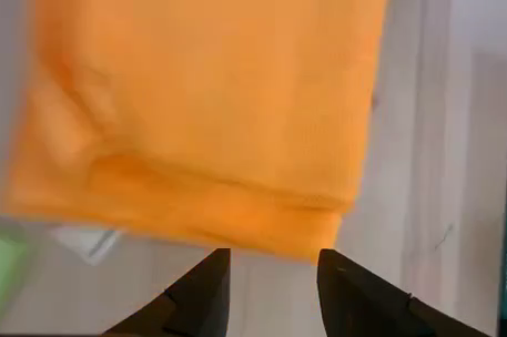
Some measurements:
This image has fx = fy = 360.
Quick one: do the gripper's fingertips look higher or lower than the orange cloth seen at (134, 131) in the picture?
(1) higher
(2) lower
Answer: (2)
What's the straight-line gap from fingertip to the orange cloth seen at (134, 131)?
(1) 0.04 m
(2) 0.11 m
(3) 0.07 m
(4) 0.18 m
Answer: (3)
